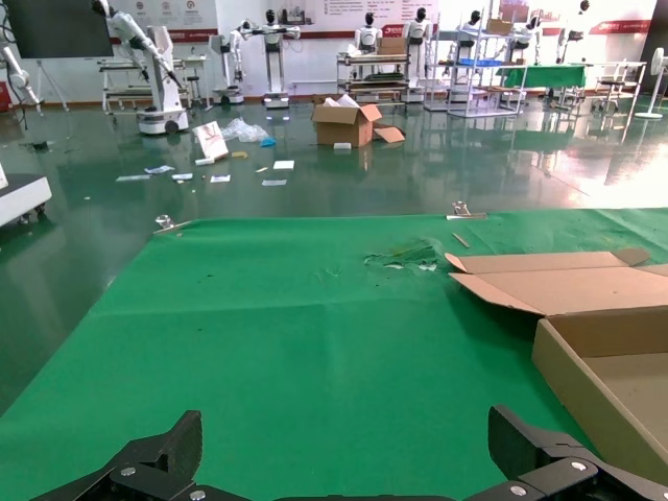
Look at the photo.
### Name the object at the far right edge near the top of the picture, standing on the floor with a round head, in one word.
Fan

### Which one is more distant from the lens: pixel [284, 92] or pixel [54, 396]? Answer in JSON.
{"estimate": "pixel [284, 92]"}

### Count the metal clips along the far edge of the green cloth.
There are two metal clips along the far edge of the cloth.

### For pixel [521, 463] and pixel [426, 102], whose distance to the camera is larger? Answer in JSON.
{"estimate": "pixel [426, 102]"}

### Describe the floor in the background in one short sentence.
The floor is shiny, dark green and scattered with litter.

